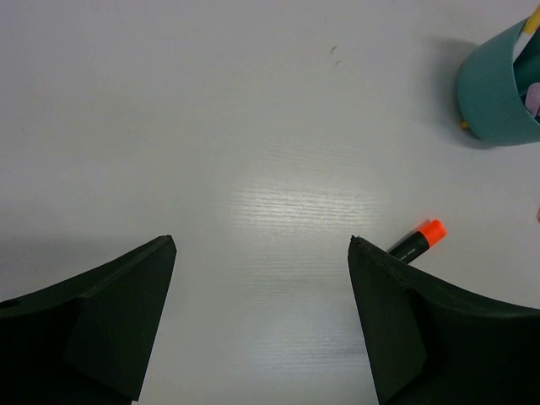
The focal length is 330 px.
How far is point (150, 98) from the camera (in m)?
0.339
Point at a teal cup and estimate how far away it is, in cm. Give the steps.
Location: (495, 114)
Opposite edges: (498, 35), (498, 144)
Apparent size = 144 - 35 = 109 px
Real size: about 13.4 cm
Depth = focal length * real size / apparent size = 330 * 13.4 / 109 = 40.6 cm
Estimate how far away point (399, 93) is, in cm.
43.1
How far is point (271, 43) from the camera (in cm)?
38.2
